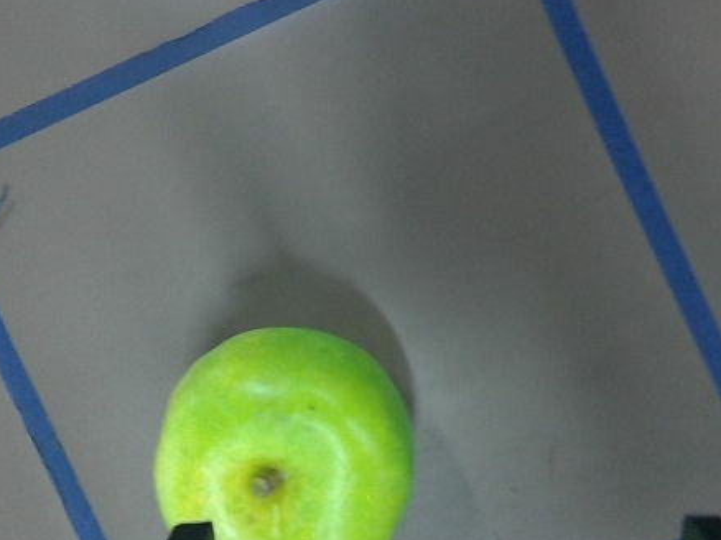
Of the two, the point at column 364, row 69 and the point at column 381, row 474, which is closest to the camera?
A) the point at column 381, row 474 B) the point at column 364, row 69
A) the point at column 381, row 474
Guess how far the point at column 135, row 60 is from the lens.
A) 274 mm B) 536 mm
A) 274 mm
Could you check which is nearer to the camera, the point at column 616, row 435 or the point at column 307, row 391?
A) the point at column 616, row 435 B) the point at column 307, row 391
B) the point at column 307, row 391
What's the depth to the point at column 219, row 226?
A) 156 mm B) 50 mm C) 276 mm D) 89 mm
C) 276 mm
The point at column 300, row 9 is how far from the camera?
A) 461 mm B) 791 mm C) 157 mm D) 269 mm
D) 269 mm
